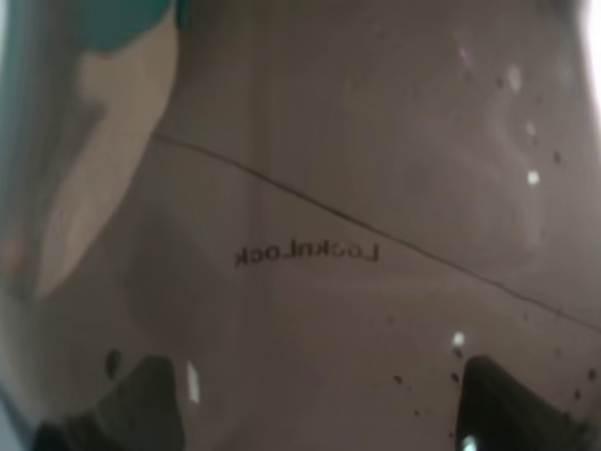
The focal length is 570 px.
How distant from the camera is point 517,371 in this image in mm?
241

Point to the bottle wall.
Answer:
(310, 188)

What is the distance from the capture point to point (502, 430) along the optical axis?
0.310ft

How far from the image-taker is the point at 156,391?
0.102 m

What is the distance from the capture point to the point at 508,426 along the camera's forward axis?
3.63 inches
